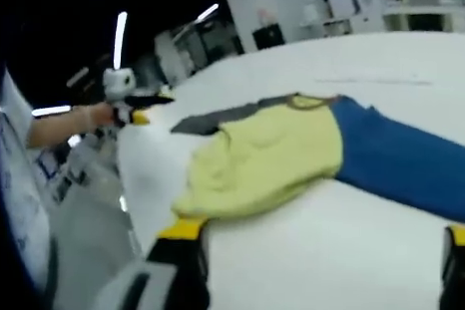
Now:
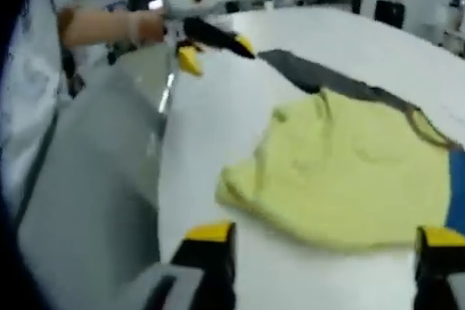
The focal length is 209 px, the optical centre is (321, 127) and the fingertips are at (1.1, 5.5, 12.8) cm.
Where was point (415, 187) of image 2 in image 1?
[308, 143]
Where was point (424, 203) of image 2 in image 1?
[320, 148]
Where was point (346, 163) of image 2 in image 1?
[248, 157]
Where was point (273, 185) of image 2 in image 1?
[202, 194]
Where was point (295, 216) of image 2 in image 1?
[229, 206]
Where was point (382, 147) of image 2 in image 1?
[272, 133]
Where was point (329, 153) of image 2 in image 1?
[232, 157]
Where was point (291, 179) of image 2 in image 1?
[215, 186]
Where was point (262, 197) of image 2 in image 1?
[202, 207]
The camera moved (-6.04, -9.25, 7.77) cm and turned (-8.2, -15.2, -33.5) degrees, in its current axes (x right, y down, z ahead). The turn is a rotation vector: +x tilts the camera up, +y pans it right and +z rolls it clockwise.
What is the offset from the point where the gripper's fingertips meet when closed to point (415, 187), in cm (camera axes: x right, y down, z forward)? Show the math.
In image 1: (308, 143)
Lens distortion: too large to triangulate
Depth by eye ~ 25.1 cm
Right of the camera ~ 12.5 cm
Down from the camera ~ 8.0 cm
Offset = (right, down, depth) - fingertips = (12.5, 8.0, 25.1) - (1.1, 5.5, 12.8) = (11.4, 2.5, 12.3) cm
Between the fingers? no
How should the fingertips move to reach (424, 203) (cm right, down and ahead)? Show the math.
In image 1: (320, 148)
Lens distortion: too large to triangulate
Depth by eye ~ 23.0 cm
Right of the camera ~ 13.0 cm
Down from the camera ~ 9.6 cm
Offset = (right, down, depth) - fingertips = (13.0, 9.6, 23.0) - (1.1, 5.5, 12.8) = (11.9, 4.1, 10.2) cm
Between the fingers? no
